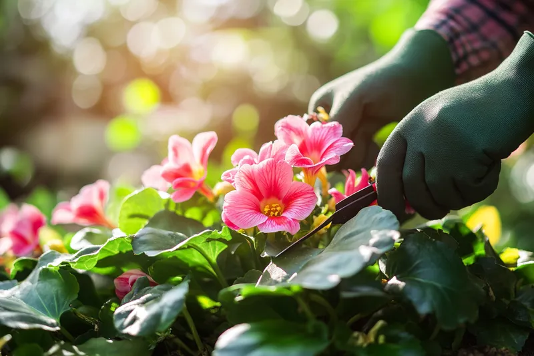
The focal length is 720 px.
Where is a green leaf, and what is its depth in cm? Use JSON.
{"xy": [338, 254], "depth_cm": 50.2}
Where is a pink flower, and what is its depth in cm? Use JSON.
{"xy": [268, 198], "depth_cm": 56.8}
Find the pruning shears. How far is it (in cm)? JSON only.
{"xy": [342, 212], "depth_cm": 57.9}
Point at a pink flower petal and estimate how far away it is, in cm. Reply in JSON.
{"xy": [243, 209], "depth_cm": 54.8}
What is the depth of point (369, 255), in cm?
47.8
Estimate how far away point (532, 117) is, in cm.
58.1
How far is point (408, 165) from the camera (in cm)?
59.1
